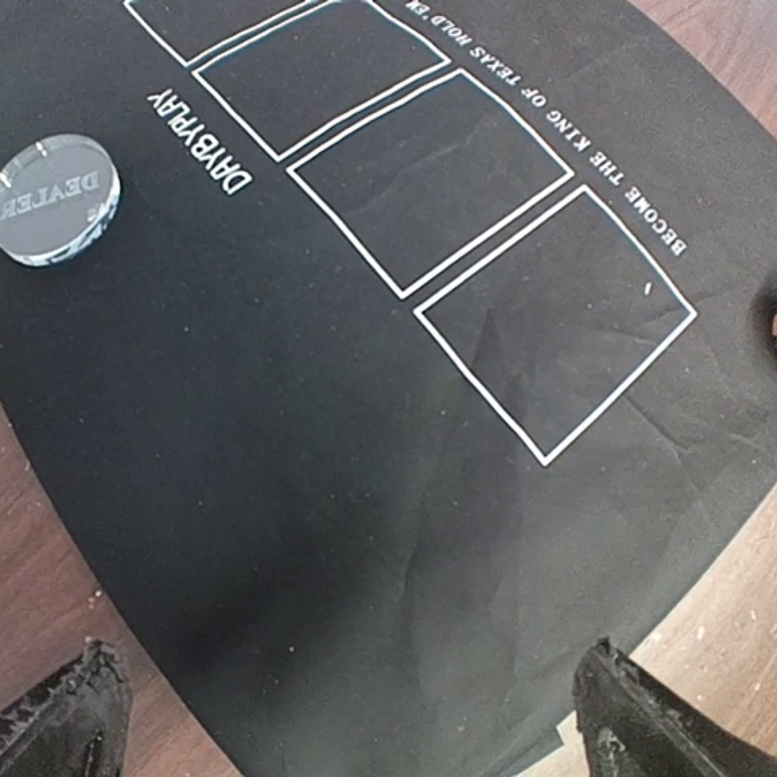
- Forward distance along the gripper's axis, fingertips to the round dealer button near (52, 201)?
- roughly 14.4 cm
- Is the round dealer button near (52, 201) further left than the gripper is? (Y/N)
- Y
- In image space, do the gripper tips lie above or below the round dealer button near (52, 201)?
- below
